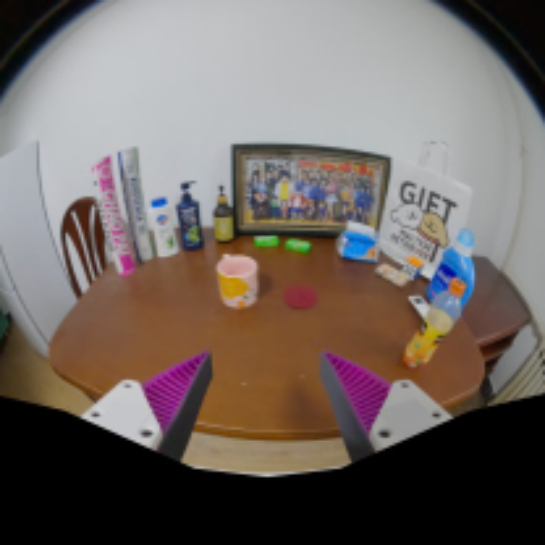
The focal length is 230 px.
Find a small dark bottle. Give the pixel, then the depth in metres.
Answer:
[224,216], 0.765 metres

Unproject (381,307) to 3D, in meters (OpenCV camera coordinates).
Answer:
(0.284, 0.093, 0.546)

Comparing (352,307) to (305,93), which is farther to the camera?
(305,93)

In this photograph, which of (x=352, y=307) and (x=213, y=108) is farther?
(x=213, y=108)

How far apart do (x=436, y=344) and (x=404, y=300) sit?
25.0 centimetres

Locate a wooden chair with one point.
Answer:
(82, 239)

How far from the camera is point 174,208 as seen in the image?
89.7cm

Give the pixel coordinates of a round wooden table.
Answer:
[158, 344]

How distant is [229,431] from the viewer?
12.08 inches

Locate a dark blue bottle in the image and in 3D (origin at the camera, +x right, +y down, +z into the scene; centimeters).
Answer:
(189, 218), at (-27.2, -17.7, 70.9)

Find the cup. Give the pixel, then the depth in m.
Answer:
(237, 281), 0.501 m

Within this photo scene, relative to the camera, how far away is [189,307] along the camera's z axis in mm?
545

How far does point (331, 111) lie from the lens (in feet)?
2.271

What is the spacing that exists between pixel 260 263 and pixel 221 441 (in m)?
1.114

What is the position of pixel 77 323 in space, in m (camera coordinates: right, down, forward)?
(-0.551, 0.148, 0.451)

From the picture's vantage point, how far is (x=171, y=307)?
1.777ft

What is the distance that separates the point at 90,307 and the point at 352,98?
3.838 feet

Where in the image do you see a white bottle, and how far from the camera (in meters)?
[161,229], 0.685 meters

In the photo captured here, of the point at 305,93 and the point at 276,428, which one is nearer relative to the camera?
the point at 276,428

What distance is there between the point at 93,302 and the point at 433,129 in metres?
1.485

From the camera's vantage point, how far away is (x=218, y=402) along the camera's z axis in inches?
13.59

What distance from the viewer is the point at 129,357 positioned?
400 mm

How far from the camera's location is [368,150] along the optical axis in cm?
77.0
